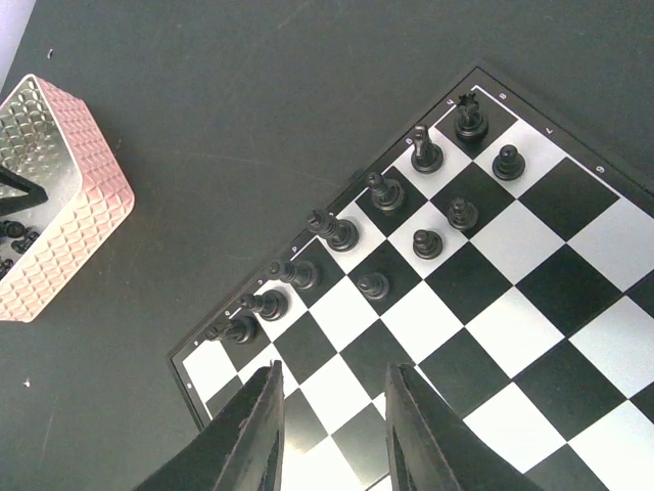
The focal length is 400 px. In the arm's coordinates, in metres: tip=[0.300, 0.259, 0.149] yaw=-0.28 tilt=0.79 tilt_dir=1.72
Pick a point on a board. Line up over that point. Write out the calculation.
Board: at (525, 324)
Spot straight below the gripper: (426, 366)
Gap right in the picture ~ 0.048 m
Gap up in the picture ~ 0.020 m
Picture right, in the arm's axes = (cos(yaw), sin(yaw)) = (cos(-0.28), sin(-0.28)) = (0.961, -0.276)
Picture up, in the arm's axes = (-sin(yaw), cos(yaw)) = (0.276, 0.961)
Move = gap right * picture right + gap up * picture up = 0.048 * (0.961, -0.276) + 0.020 * (0.276, 0.961) = (0.052, 0.006) m
New position = tip + move = (0.300, 0.259) + (0.052, 0.006) = (0.352, 0.265) m
Distance to move = sqrt(0.052**2 + 0.006**2) = 0.052 m
Lined up before moving (within 0.02 m)? 0.052 >= 0.02, so no
